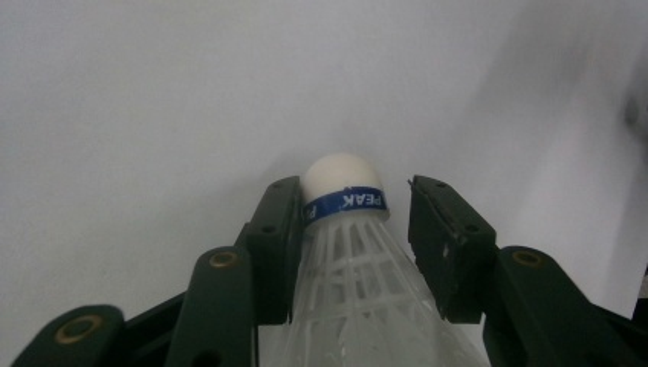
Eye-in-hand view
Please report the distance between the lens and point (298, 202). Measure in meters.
I'd say 0.087 m.
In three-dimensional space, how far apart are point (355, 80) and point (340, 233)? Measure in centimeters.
Looks like 7.6 cm.
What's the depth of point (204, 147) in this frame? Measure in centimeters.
10.8 cm, roughly.
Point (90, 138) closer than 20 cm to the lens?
yes
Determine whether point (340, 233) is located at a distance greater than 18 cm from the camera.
no
